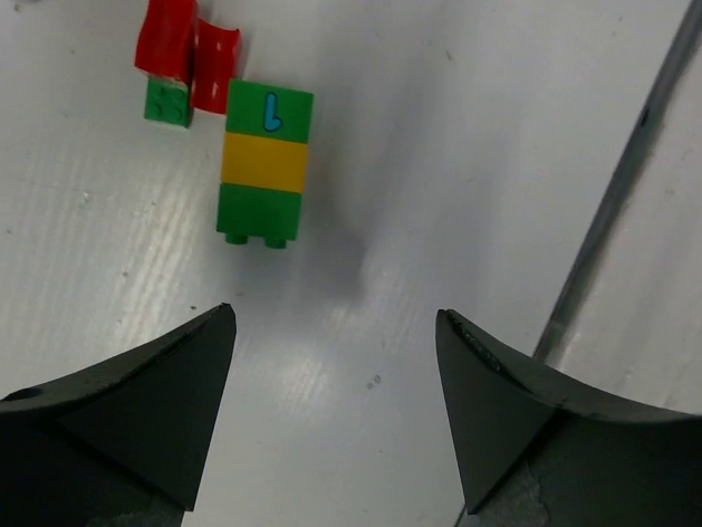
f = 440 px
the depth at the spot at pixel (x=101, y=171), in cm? 18.5 centimeters
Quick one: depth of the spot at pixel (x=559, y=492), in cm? 6.5 centimeters
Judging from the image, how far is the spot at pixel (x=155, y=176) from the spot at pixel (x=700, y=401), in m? 0.348 meters
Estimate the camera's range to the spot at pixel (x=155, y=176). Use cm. 19.0 centimeters
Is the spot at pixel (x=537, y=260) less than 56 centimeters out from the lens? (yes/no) yes
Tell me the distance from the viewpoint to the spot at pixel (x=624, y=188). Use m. 0.235 meters
